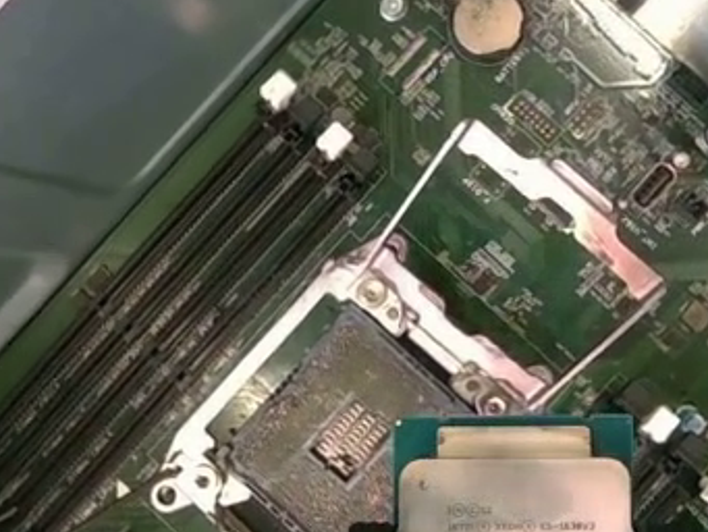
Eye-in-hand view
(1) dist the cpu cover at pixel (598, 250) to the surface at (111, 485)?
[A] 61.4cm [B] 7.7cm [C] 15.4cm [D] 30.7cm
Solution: [C]
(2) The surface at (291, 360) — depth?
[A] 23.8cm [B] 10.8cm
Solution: [A]
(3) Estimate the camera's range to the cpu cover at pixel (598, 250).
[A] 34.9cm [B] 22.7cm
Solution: [B]
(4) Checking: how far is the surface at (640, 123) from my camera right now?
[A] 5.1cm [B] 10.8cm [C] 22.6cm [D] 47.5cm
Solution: [C]
